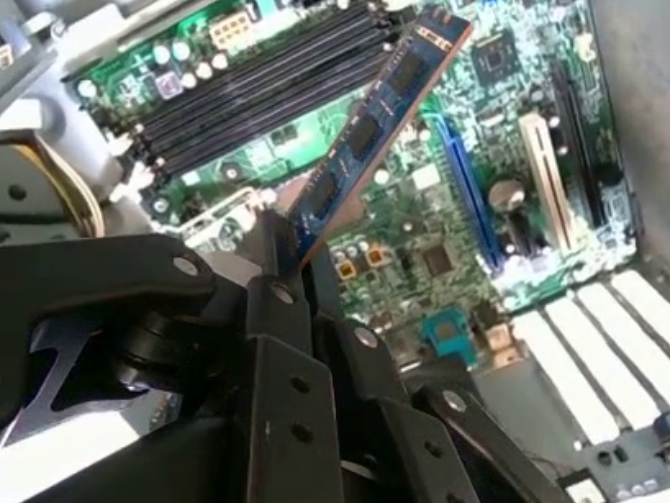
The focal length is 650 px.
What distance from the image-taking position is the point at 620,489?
29.3 cm

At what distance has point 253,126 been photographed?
334mm

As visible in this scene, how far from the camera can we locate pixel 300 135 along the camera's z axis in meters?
0.35

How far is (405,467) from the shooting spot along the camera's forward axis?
0.09m

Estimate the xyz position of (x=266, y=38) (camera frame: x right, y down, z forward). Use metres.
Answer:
(-0.034, -0.103, 0.315)

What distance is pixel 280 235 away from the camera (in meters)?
0.14

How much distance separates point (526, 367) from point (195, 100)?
237 mm

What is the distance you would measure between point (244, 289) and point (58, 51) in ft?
0.80

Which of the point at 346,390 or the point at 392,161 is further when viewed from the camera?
the point at 392,161

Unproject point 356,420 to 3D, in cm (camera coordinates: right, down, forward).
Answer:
(0.3, 2.6, 10.1)

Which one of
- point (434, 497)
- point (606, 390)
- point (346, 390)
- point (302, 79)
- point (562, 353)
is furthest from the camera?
point (562, 353)

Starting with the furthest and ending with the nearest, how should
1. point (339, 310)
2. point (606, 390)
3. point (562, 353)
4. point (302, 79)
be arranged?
point (562, 353) → point (606, 390) → point (302, 79) → point (339, 310)

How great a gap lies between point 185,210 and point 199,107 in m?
0.06

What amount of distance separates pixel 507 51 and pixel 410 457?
0.29 meters

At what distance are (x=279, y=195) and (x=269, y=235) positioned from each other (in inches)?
8.49

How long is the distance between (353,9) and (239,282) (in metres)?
0.23

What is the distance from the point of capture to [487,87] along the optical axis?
1.142ft

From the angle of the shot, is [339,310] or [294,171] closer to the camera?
[339,310]

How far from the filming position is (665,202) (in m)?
0.36

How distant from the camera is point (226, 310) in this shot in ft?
0.37

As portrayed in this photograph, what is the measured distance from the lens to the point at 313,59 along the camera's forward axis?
0.32 metres

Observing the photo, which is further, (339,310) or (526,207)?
(526,207)

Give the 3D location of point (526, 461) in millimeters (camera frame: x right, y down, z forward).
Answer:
(32, 35, 111)
